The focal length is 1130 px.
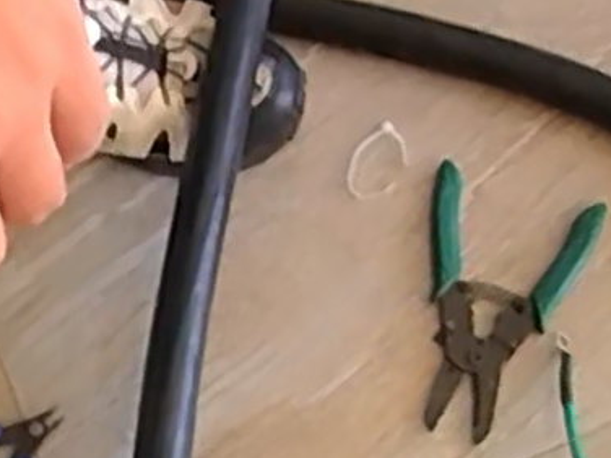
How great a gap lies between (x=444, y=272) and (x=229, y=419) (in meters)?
0.157

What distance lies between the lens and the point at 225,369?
0.672 metres

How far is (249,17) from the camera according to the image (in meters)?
0.688

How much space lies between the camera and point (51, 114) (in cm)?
27.6

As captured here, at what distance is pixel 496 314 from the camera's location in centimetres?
68.0

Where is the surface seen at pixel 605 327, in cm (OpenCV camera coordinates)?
(18.3, 6.0, 69.3)

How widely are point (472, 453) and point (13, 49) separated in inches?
18.44

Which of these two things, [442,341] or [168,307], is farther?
[442,341]

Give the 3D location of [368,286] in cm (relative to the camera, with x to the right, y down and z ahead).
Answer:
(3.8, 3.5, 68.8)

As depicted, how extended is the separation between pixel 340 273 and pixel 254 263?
53mm

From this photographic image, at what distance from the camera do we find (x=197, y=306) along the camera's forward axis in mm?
606

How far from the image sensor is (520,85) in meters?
0.743

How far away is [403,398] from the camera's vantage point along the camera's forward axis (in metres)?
0.663

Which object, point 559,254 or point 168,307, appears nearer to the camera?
point 168,307

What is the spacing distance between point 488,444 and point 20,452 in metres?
0.272

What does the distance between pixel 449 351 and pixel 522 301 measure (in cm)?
5.4

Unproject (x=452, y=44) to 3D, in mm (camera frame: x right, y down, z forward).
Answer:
(95, -118, 744)

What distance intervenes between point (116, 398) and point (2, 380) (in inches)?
2.70

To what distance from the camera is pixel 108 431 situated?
64.9 centimetres

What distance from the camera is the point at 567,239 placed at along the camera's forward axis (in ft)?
2.264
